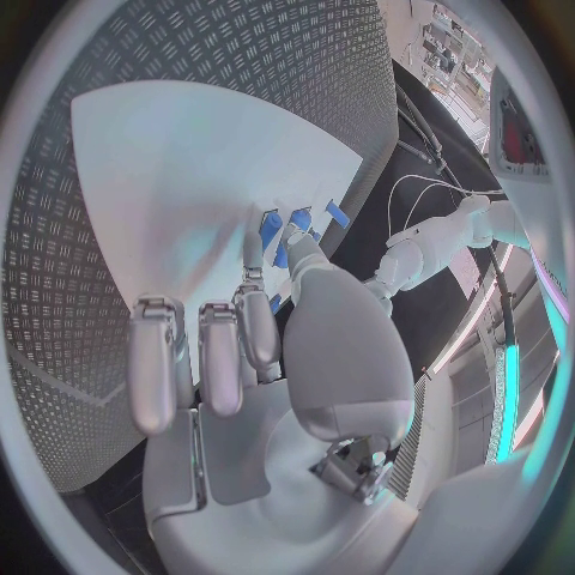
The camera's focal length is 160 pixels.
[request] Tell me the distance from the camera to the point at column 165, row 256. Use inches.
[reply] 4
[request] Tell me the distance from the camera to the point at column 326, row 209. Use inches.
[reply] 10
[request] Tell me the distance from the camera to the point at column 382, row 216. Use inches.
[reply] 26
[request] Tell me the distance from the camera to the point at column 289, row 107. Use inches.
[reply] 4
[request] Tell me the distance from the camera to the point at column 409, row 298. Use inches.
[reply] 34
[request] Tell me the distance from the camera to the point at column 306, row 189. Use inches.
[reply] 7
[request] So how far is the point at column 409, row 298 from the point at column 306, row 189 in inches?
[reply] 42
[request] What's the as-the-crow-flies distance from the point at column 157, row 192 to the point at column 326, row 209 in inches?
[reply] 10
